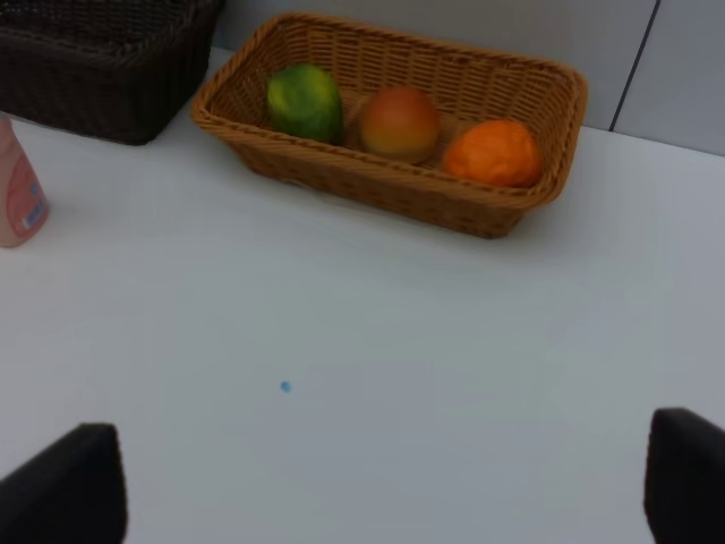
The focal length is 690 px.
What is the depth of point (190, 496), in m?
0.385
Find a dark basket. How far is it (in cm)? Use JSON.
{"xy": [99, 68], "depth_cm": 50.7}
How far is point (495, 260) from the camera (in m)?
0.521
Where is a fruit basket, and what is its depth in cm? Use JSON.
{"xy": [474, 84], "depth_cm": 59.2}
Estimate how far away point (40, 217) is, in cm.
51.4
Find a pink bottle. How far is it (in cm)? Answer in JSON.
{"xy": [24, 204], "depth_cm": 49.0}
